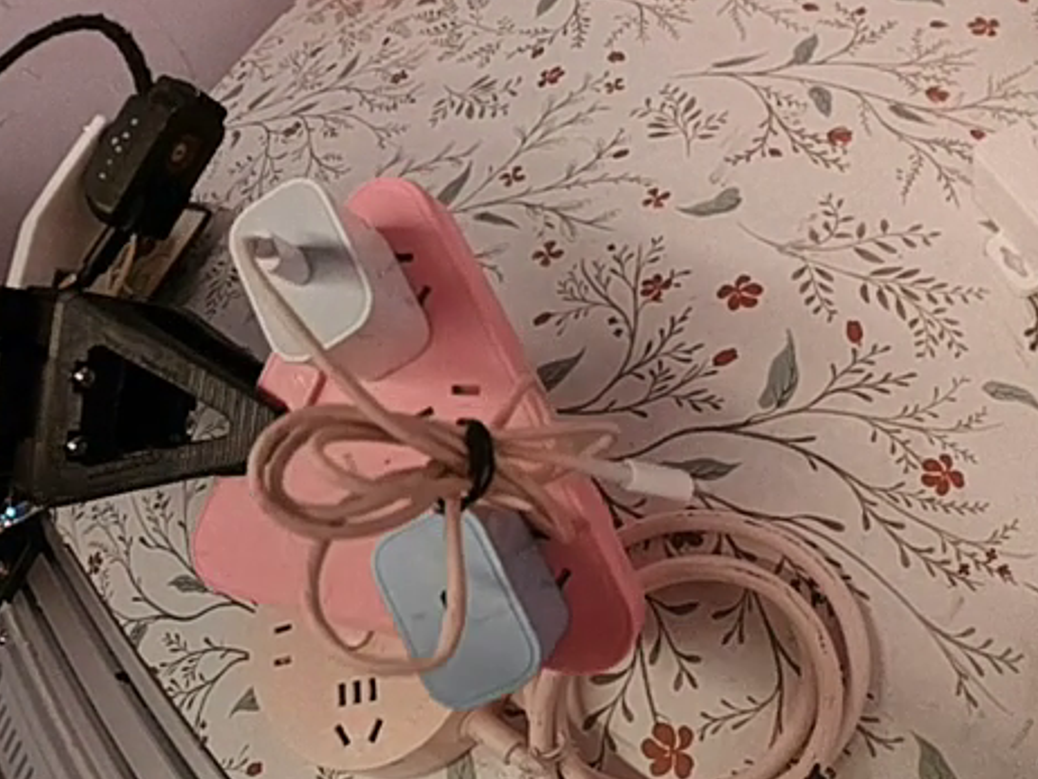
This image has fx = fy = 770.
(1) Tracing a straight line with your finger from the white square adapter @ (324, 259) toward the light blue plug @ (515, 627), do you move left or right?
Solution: Right.
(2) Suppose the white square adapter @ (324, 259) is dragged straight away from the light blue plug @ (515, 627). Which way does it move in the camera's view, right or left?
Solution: Left.
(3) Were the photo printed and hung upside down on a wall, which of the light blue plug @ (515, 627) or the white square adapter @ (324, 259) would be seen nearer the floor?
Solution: The white square adapter.
